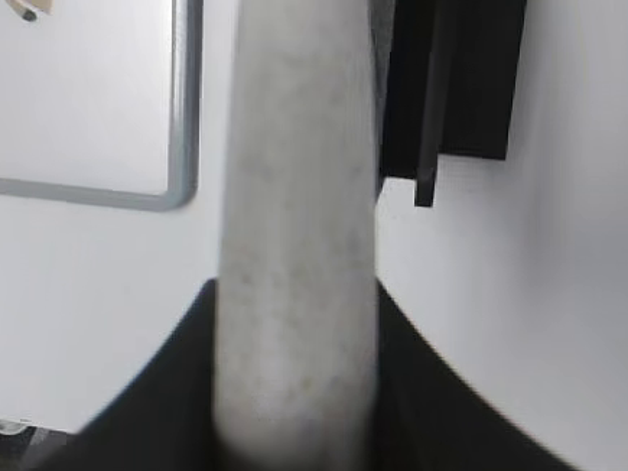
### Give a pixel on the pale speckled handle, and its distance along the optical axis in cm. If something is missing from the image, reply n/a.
x=293, y=155, 8 cm

